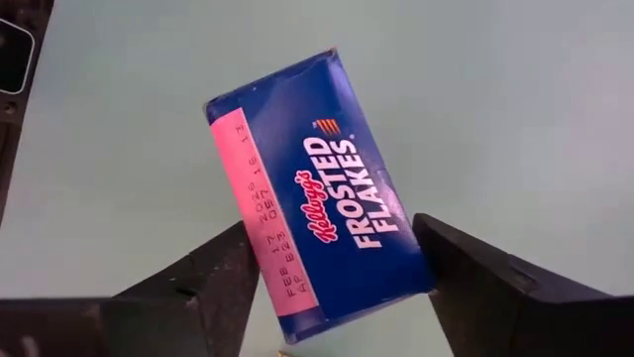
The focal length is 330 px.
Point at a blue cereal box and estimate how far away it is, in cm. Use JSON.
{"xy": [342, 262], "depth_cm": 8.0}
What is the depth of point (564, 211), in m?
0.194
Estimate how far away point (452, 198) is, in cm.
19.9
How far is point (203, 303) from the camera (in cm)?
6.1
